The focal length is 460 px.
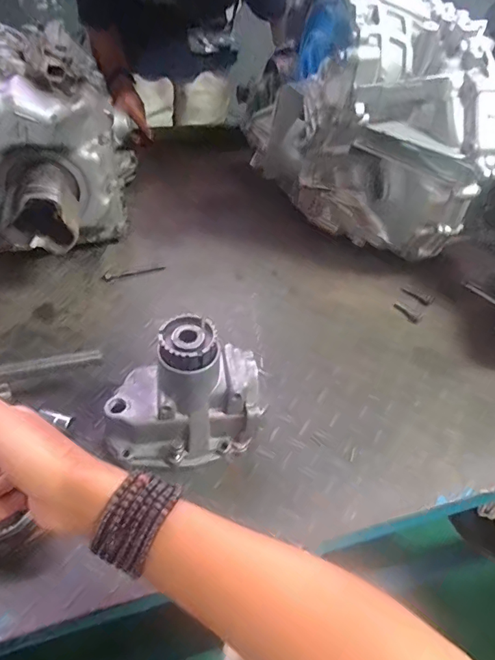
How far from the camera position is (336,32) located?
602 mm

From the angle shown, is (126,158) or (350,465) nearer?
(350,465)

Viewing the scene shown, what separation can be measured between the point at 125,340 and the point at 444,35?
0.592m

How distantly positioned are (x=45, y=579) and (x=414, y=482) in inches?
15.77

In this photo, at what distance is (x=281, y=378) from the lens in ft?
2.066

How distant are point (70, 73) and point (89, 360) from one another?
0.375 metres

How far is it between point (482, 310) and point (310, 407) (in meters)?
0.357

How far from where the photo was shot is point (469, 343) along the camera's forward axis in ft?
2.265

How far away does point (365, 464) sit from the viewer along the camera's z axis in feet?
1.774

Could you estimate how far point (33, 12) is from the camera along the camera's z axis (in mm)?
2030

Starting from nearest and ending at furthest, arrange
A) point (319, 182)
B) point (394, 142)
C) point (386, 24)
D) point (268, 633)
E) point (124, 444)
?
point (268, 633)
point (124, 444)
point (386, 24)
point (394, 142)
point (319, 182)

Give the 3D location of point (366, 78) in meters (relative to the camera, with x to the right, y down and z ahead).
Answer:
(0.151, -0.318, 0.579)

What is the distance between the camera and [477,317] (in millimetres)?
729

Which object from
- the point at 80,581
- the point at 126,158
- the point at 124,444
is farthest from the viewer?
the point at 126,158

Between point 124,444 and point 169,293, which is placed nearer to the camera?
point 124,444

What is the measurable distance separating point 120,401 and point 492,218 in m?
0.659

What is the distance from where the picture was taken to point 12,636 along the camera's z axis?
407 mm

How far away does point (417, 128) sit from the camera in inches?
24.16

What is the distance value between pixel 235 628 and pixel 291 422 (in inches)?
11.98

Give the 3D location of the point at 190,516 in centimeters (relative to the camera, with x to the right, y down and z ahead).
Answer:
(-3.8, 12.2, 29.9)

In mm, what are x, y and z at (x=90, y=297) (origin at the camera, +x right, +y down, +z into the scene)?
(-254, -53, 740)

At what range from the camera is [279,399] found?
599 mm

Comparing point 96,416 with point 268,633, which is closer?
point 268,633
